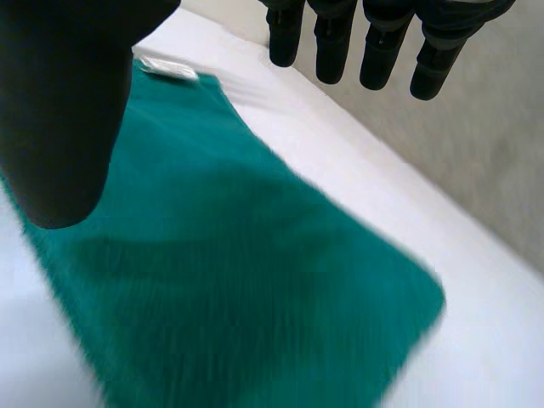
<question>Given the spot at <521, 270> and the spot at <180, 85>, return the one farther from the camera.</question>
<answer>That would be the spot at <521, 270>.</answer>
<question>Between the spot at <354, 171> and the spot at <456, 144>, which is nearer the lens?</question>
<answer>The spot at <354, 171> is nearer the lens.</answer>
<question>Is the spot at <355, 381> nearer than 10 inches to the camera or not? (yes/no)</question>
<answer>yes</answer>
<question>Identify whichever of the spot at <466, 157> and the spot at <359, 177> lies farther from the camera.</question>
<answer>The farther one is the spot at <466, 157>.</answer>
